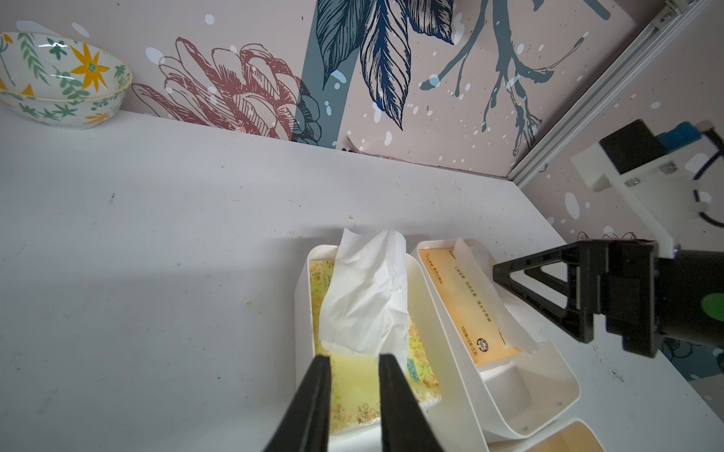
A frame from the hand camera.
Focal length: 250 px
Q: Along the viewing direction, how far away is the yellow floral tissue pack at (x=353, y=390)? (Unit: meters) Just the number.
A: 0.18
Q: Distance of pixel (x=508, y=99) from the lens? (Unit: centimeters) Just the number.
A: 59
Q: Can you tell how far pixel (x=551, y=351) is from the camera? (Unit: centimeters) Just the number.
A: 28
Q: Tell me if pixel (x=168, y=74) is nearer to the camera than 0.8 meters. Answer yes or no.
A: Yes.
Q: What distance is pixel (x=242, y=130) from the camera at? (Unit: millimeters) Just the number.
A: 427
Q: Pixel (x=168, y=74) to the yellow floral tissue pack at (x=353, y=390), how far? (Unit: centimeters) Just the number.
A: 43
